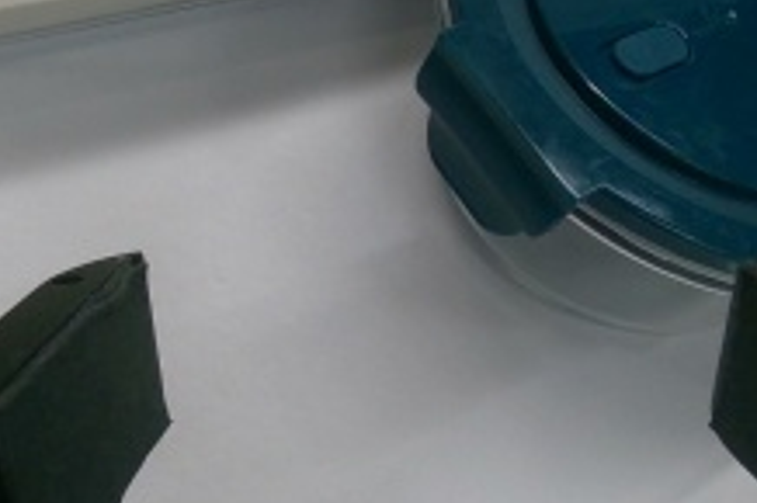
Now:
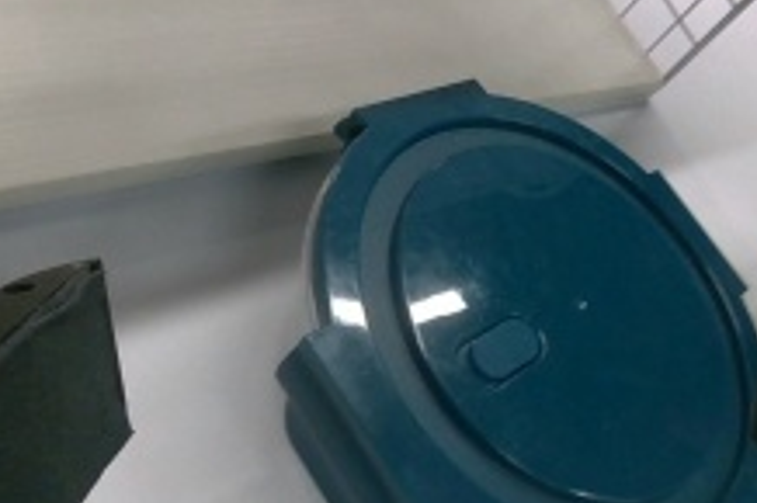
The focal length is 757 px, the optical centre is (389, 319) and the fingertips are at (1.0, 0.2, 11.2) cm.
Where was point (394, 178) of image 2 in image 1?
out of view
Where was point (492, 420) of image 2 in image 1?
[639, 112]
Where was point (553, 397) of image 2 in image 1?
[706, 95]
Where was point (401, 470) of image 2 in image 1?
[541, 143]
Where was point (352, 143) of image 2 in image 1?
out of view
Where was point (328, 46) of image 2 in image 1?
out of view
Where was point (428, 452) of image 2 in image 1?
[570, 131]
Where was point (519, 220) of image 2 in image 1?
out of view
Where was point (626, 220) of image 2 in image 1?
out of view
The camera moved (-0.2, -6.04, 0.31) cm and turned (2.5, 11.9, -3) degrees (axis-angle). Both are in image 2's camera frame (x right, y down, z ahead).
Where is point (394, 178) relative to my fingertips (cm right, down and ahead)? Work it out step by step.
In image 1: out of view, so can't triangulate
Estimated depth ~ 19.8 cm
Right of the camera = (x - centre x) * depth / focal length = (394 - 389) * 19.8 / 757 = 0.1 cm
Down from the camera = (y - centre y) * depth / focal length = (178 - 319) * 19.8 / 757 = -3.7 cm
Offset = (right, down, depth) - fingertips = (0.1, -3.7, 19.8) - (1.0, 0.2, 11.2) = (-0.9, -3.9, 8.6) cm
Between the fingers? no
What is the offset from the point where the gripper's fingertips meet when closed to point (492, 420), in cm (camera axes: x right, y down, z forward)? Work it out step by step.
In image 1: (639, 112)
Lens distortion: small
With the camera's turn undone = (639, 112) rotated by (-2.5, -11.9, 3) degrees = (481, 164)
Disparity in y = 164 - 420 = -256 px
Pixels from centre = 164 - 319 = -155 px
Depth = (focal length * move down - pixels from centre * move ahead) / disparity = (757 * (-6.04) - (-155) * 0.31) / (-256) = (-4572.28 - (-48.05)) / (-256) = -4524.23 / (-256) = 17.7 cm
Right of the camera = (x - centre x) * depth / focal length = (492 - 389) * 17.7 / 757 = 2.4 cm
Down from the camera = (y - centre y) * depth / focal length = (420 - 319) * 17.7 / 757 = 2.4 cm
Offset = (right, down, depth) - fingertips = (2.4, 2.4, 17.7) - (1.0, 0.2, 11.2) = (1.4, 2.2, 6.5) cm
Between the fingers? no
